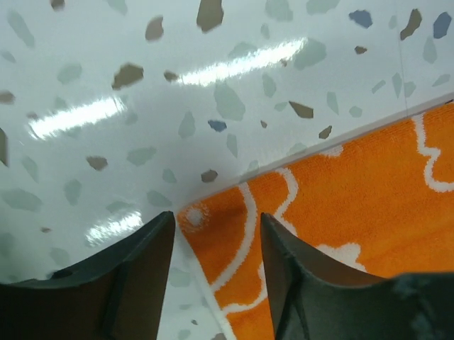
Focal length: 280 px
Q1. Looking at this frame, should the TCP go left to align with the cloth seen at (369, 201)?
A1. no

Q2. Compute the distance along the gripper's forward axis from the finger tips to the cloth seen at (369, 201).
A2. about 2.9 centimeters

